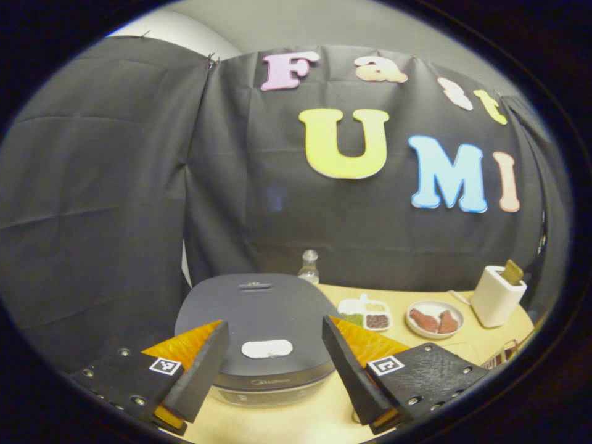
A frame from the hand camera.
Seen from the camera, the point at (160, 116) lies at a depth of 61.4 cm.
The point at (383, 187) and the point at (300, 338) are 62.5 cm apart.
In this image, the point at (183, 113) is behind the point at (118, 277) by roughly 22.2 cm.
